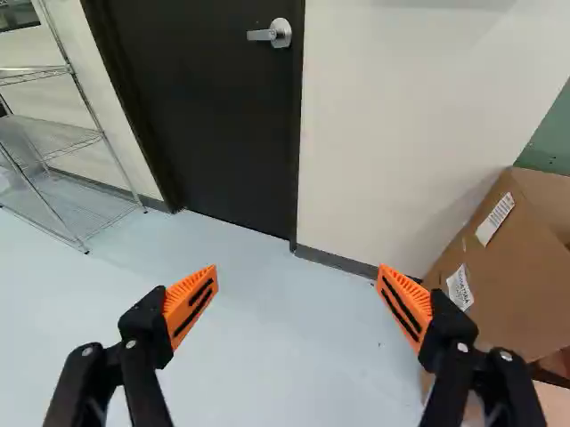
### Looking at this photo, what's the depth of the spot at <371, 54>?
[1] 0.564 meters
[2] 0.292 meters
[1] 0.564 meters

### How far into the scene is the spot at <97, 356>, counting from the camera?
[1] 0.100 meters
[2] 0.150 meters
[1] 0.100 meters

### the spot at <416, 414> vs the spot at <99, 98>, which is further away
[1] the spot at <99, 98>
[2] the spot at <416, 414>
[1] the spot at <99, 98>

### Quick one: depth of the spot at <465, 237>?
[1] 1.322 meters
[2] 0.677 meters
[2] 0.677 meters

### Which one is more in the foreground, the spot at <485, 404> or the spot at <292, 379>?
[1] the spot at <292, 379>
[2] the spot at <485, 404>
[2] the spot at <485, 404>

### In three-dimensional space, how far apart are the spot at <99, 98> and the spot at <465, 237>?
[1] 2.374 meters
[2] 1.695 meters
[2] 1.695 meters

